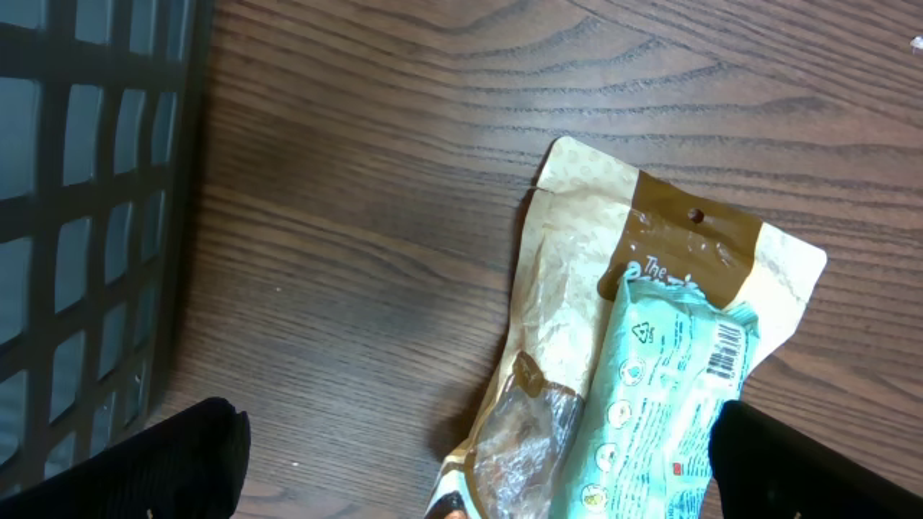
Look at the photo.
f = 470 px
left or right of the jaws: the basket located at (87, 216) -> For the basket located at (87, 216), it's left.
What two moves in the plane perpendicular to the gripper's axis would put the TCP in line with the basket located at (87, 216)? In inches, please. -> You'd move 4.2 inches left and 1.0 inches up.
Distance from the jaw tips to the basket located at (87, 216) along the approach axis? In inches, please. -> Close to 2.1 inches.
